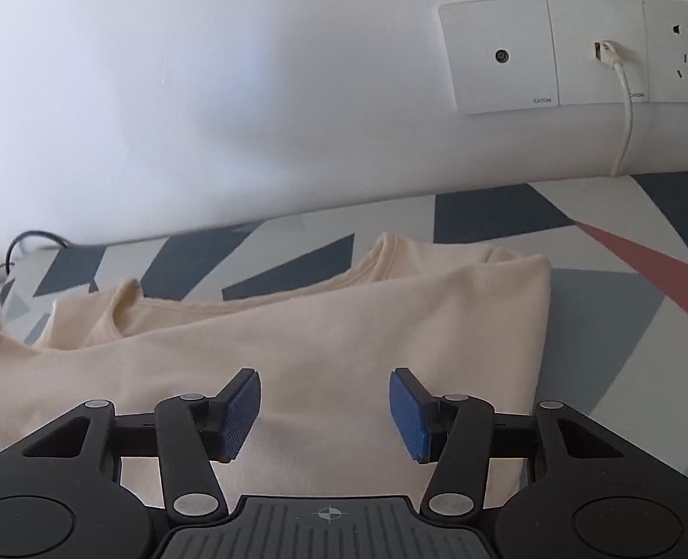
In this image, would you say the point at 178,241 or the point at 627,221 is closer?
the point at 627,221

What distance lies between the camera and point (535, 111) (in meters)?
0.304

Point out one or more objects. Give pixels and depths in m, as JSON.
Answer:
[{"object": "patterned tabletop", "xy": [607, 311], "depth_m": 0.219}, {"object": "socket panel", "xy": [595, 49], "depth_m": 0.259}]

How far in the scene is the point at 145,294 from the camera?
13.89 inches

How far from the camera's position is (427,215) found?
335 millimetres

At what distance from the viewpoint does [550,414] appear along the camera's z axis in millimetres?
84

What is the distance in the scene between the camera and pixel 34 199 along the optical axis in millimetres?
433

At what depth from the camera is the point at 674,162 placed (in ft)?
0.980

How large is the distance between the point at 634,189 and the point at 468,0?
0.198 m

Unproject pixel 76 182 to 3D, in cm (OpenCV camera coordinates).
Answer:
(-29.6, -10.8, 41.0)

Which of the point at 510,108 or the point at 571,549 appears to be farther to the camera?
the point at 510,108

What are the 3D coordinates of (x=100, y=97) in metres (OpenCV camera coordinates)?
(-0.232, -0.175, 0.344)

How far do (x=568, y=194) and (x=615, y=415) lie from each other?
19.7cm

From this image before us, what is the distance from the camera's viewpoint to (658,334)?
19.5cm

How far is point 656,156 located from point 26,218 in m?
0.707

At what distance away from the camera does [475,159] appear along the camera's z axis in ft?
1.115

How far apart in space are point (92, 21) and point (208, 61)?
0.128 meters

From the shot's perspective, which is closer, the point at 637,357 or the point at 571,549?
the point at 571,549
